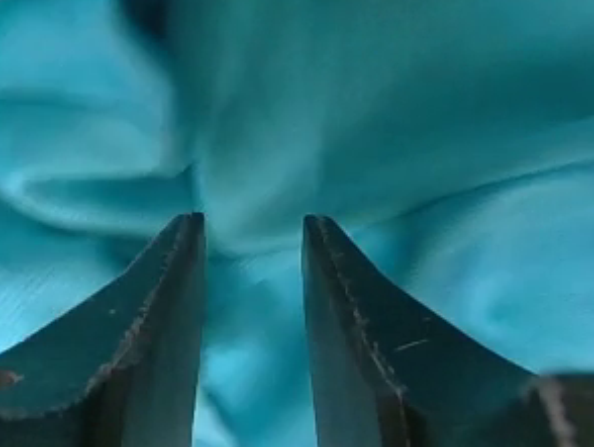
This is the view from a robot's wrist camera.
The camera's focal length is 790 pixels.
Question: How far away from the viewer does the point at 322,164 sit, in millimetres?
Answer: 157 millimetres.

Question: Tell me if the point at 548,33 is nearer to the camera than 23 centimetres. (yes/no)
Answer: Yes.

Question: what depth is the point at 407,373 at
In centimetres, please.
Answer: 7.9 centimetres.

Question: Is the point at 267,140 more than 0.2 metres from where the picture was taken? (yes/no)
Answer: No.

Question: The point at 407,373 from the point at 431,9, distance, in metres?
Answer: 0.078 metres.

